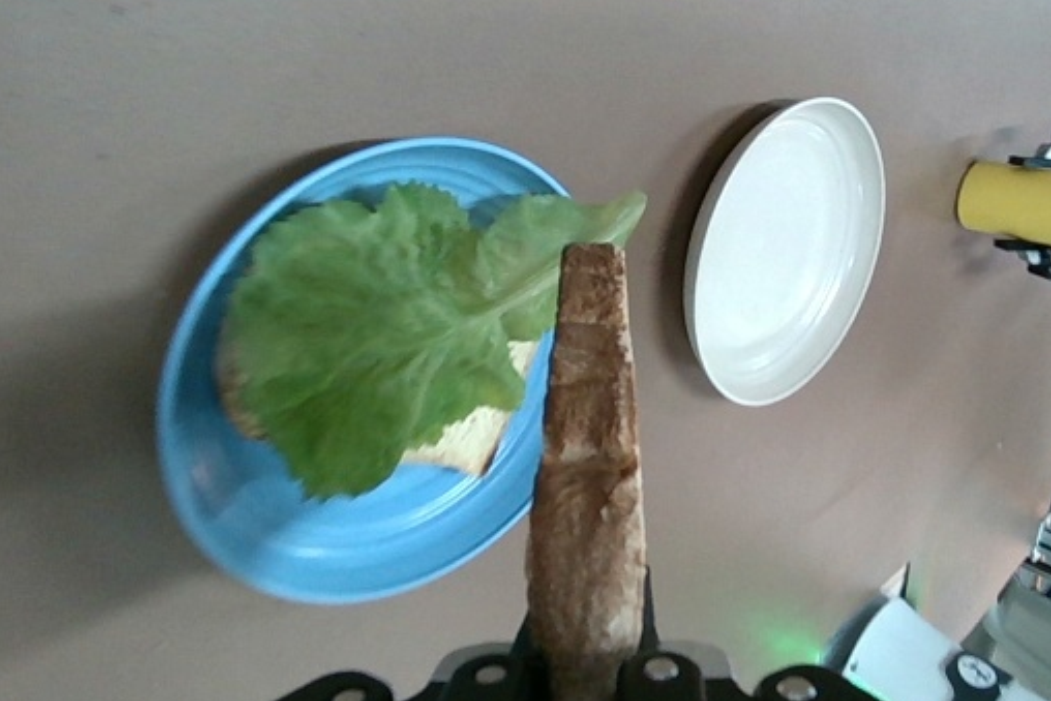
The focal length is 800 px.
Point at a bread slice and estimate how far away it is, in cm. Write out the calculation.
Location: (588, 528)
Opposite edges: (530, 520), (642, 520)
Size in pixels = 642 - 530 = 112 px
Physical size ≈ 1.9 cm
Distance = focal length · physical size / size in pixels = 800 · 1.9 / 112 = 13.6 cm
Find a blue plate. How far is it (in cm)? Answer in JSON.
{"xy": [373, 546], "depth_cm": 35.2}
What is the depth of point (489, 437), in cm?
37.3
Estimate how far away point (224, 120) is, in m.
0.27
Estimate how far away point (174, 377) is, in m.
0.27
